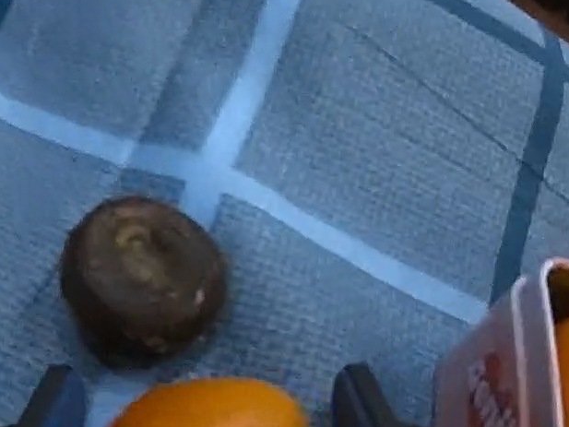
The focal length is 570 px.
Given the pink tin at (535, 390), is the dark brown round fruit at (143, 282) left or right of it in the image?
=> left
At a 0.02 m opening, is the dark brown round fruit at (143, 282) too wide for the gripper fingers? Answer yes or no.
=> yes
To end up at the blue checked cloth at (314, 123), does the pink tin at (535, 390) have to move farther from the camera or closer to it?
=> farther
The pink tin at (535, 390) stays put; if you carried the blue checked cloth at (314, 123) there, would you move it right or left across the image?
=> right
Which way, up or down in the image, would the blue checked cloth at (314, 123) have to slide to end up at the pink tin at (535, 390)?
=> down
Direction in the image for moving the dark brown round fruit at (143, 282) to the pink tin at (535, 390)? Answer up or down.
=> down
